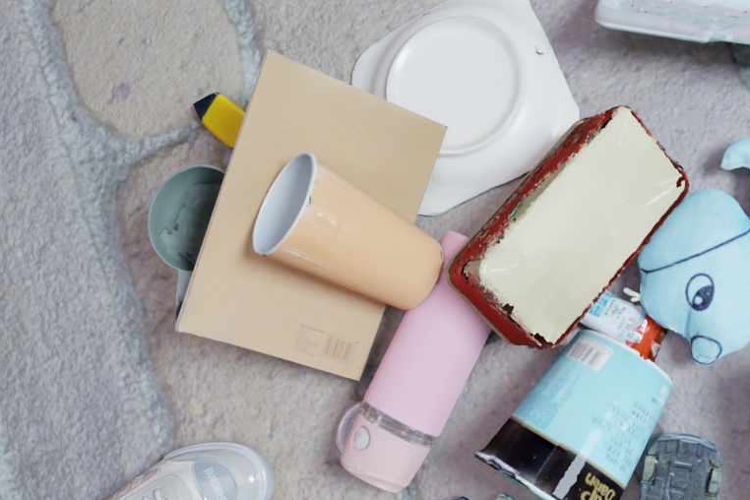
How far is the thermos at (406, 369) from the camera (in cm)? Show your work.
Opposite edges: (465, 298), (356, 478)
Real size across the line of sight ≈ 16.2 cm
Apparent size = √((465 − 356)² + (478 − 298)²) = 210 px
Focal length ≈ 900 px
Distance from the camera = focal length × real size ÷ apparent size = 900 × 16.2 ÷ 210 = 69.4 cm
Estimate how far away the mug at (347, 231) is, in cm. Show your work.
Opposite edges: (264, 197), (442, 266)
Real size across the line of sight ≈ 13.7 cm
Apparent size = √((442 − 264)² + (266 − 197)²) = 191 px
Distance from the camera = focal length × real size ÷ apparent size = 900 × 13.7 ÷ 191 = 64.6 cm
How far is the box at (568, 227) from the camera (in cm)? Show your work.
Opposite edges: (656, 137), (489, 322)
Real size across the line of sight ≈ 17.3 cm
Apparent size = √((656 − 489)² + (322 − 137)²) = 249 px
Distance from the camera = focal length × real size ÷ apparent size = 900 × 17.3 ÷ 249 = 62.5 cm
